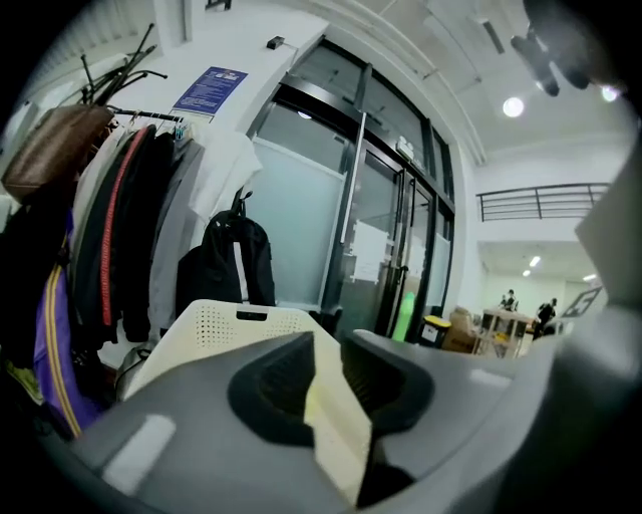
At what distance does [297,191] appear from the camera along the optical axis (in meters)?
1.16

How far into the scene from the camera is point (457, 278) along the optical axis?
2302 mm

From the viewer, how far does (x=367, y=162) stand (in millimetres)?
1462

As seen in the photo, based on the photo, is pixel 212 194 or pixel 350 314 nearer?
pixel 212 194

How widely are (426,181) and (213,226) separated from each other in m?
2.60

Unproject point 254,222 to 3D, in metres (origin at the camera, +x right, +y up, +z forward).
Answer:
(-0.295, 0.142, 0.589)

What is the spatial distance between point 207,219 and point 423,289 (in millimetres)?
2571

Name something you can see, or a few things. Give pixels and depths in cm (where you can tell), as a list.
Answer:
- paper sheets (373, 251): 152.4 cm
- blue notice (209, 90)

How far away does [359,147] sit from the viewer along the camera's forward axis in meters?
1.28

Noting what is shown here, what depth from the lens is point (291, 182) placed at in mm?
1134

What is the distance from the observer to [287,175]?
111.6cm

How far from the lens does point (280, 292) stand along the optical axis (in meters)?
1.14

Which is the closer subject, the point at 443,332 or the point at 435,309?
the point at 443,332

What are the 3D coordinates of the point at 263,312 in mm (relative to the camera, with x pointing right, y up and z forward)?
(-144, -132, 327)

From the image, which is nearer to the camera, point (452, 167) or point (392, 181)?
point (392, 181)

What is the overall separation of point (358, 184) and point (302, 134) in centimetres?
72.1

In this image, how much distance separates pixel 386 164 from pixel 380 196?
463 millimetres

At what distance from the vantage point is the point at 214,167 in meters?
0.47
